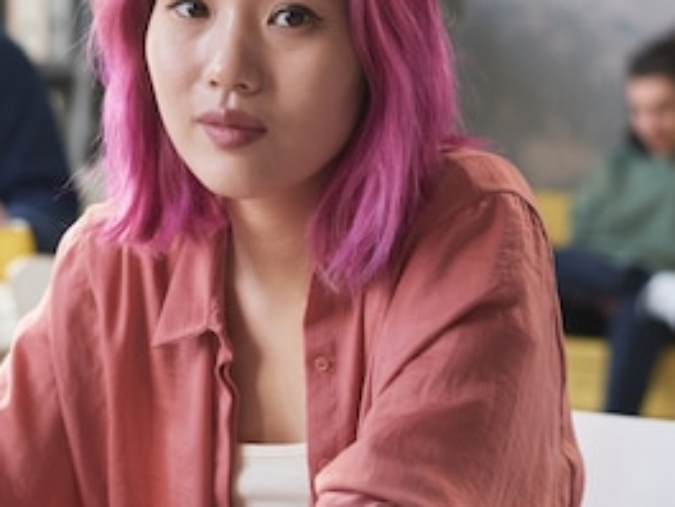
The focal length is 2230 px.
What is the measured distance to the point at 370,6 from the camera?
58.1 inches

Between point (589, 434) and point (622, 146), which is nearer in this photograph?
point (589, 434)

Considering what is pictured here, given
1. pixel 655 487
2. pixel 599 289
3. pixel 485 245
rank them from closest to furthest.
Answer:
pixel 485 245 < pixel 655 487 < pixel 599 289

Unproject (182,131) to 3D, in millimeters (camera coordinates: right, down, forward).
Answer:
(-103, -81, 1485)

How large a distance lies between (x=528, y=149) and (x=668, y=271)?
30.2 inches

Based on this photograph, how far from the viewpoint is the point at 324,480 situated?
1.38m

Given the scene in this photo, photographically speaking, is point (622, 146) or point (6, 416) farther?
point (622, 146)

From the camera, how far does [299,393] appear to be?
60.7 inches

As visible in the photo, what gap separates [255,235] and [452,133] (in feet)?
0.51

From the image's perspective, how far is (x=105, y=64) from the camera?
1.61 m

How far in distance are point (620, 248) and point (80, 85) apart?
148 cm

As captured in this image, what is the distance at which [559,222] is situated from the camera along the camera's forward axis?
5.61m

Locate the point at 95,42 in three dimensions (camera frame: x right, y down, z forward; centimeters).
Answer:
(-17, -15, 160)

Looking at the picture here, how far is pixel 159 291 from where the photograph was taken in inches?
62.4

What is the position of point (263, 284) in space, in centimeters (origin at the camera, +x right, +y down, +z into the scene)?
(-5, 2, 157)

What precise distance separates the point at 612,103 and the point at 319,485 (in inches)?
171

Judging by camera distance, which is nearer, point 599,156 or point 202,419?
point 202,419

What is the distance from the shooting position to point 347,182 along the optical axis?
1507mm

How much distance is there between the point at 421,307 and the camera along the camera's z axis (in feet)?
4.74

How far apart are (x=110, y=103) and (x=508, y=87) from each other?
13.7 ft

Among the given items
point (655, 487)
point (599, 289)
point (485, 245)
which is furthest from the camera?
point (599, 289)

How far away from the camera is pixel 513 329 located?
1425 millimetres

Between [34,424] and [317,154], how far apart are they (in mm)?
291
